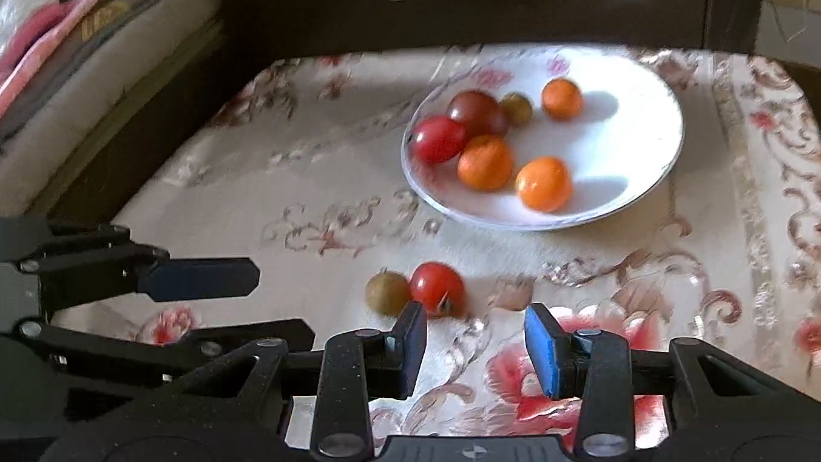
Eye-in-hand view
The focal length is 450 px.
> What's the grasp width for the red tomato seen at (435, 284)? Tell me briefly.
2.8 centimetres or so.
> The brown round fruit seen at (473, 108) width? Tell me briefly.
Around 3.9 centimetres across.
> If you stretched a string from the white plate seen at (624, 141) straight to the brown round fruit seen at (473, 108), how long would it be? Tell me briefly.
10.4 centimetres
